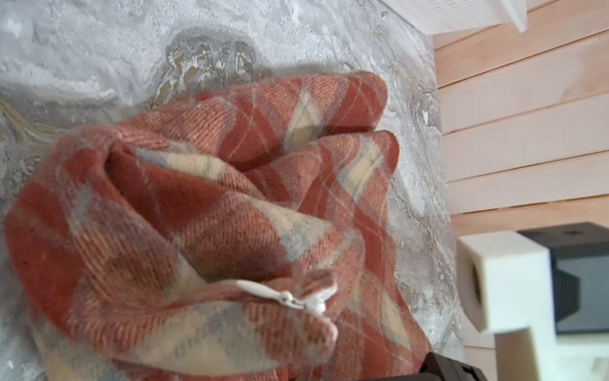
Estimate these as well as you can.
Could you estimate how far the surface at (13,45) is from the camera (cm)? The surface at (13,45) sits about 13.1 cm away.
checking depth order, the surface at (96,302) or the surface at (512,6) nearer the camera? Should be the surface at (96,302).
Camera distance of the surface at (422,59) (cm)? Its depth is about 56.2 cm.
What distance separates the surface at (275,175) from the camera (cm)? Its depth is about 20.8 cm.
